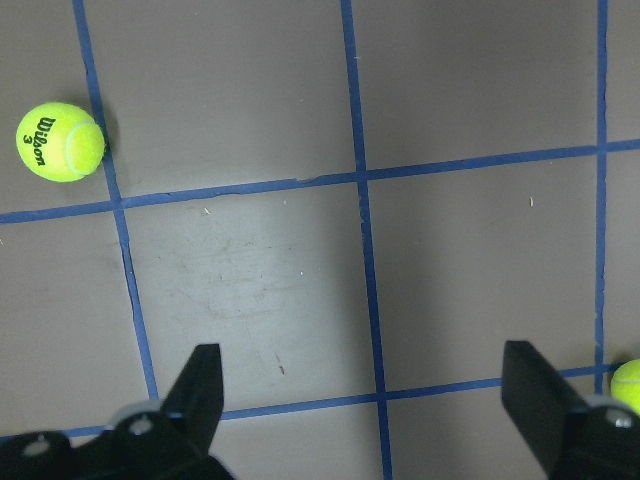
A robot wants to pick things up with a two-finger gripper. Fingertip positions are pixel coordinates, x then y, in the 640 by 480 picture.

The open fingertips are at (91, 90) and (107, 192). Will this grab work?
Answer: No

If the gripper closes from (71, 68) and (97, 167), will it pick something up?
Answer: No

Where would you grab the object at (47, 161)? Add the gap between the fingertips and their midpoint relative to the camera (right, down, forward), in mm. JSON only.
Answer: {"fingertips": [[61, 90], [70, 192]], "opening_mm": 87, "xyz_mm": [-227, -83, 404]}

